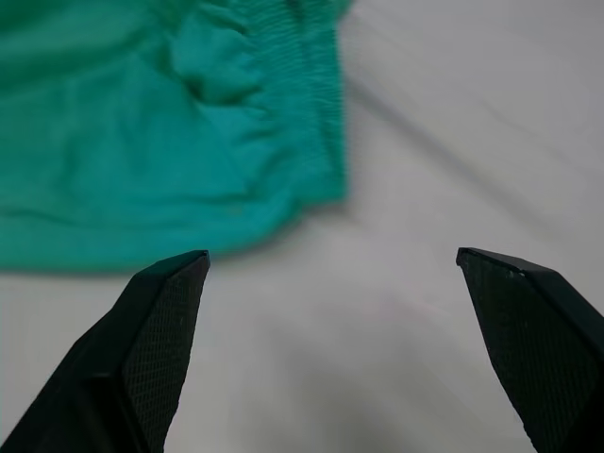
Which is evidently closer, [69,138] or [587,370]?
[587,370]

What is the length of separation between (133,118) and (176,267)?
169 millimetres

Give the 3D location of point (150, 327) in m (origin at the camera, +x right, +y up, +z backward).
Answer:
(-0.026, -0.018, -0.065)

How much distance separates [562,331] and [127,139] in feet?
0.712

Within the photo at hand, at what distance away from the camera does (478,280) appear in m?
0.091

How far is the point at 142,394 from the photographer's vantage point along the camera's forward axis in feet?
0.203

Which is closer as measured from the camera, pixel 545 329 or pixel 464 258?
pixel 545 329

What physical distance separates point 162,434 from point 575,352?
0.244 feet

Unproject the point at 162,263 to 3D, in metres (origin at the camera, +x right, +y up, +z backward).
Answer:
(-0.031, -0.009, -0.085)

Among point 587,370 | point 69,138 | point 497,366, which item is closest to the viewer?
point 587,370

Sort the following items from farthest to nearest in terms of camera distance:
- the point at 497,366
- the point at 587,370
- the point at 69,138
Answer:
1. the point at 69,138
2. the point at 497,366
3. the point at 587,370

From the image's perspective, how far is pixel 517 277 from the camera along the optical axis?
75mm

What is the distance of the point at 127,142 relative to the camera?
0.211 meters

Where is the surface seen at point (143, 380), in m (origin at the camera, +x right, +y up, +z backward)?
(-0.026, -0.026, -0.062)

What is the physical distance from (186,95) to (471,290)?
187mm

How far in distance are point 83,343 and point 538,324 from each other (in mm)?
81

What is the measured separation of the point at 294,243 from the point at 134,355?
0.127 m

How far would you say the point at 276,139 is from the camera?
0.202m

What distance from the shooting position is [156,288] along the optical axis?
0.232 feet

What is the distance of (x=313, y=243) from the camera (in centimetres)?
18.5

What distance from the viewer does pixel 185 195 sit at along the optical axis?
0.197 m

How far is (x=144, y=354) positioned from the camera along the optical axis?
0.207 feet

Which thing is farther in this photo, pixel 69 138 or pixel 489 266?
pixel 69 138
